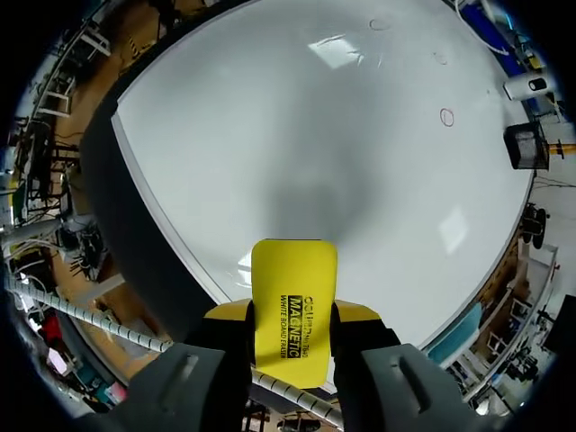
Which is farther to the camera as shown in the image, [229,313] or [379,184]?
[379,184]

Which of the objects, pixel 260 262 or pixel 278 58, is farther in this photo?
pixel 278 58

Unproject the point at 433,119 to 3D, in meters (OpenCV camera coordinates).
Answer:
(0.165, -0.119, 0.154)

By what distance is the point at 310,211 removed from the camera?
168 millimetres

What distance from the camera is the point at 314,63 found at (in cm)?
14.8

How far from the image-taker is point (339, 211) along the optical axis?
16.8 cm

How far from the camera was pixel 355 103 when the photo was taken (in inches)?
6.08

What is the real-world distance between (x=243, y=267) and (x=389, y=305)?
167mm

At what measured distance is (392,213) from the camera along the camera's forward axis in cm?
16.8

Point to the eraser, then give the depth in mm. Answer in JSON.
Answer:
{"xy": [294, 288], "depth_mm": 94}

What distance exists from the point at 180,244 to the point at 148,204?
0.205 feet

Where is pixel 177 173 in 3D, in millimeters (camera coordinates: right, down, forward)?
(-117, -48, 164)

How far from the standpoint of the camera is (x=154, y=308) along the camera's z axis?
0.19 meters

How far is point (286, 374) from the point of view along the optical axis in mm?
90

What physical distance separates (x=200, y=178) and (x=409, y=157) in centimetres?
21.0

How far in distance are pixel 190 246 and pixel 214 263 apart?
3.1cm

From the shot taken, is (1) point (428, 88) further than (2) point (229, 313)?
Yes

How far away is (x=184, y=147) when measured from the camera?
161 mm
